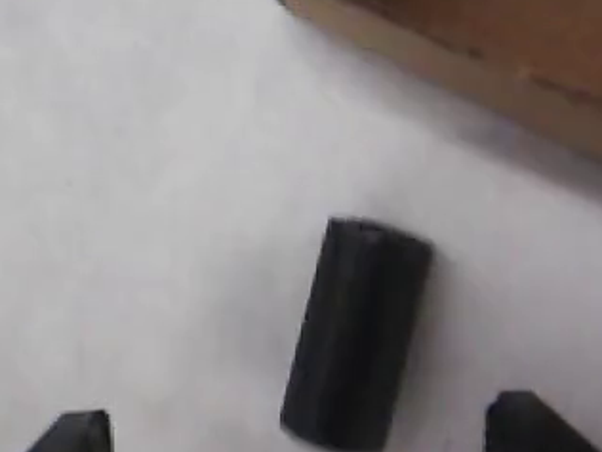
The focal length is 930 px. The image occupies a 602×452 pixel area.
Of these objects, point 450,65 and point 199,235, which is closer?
point 450,65

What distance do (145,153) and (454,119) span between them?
0.186 ft

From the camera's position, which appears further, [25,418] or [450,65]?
[25,418]

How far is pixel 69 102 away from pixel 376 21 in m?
0.064

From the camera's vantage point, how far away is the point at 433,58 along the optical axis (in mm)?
146

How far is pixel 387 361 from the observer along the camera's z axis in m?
0.155

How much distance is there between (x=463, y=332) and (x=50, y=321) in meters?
0.077

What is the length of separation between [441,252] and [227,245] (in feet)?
0.127

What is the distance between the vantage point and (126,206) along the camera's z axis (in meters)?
0.173

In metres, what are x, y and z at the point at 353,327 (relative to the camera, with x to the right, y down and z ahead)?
(0.009, 0.017, 0.153)

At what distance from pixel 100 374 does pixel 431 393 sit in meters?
0.061

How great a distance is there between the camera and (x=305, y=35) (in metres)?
0.168

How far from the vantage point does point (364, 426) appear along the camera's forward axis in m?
0.156

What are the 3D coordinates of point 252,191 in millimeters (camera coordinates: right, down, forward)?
(-9, -6, 170)

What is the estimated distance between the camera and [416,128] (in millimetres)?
166

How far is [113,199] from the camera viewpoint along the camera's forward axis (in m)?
0.173

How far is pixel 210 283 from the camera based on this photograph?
0.172 metres

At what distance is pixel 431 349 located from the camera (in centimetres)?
16.9

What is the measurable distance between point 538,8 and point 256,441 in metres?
0.093

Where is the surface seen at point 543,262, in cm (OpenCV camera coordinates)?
(4.3, 0.6, 16.5)
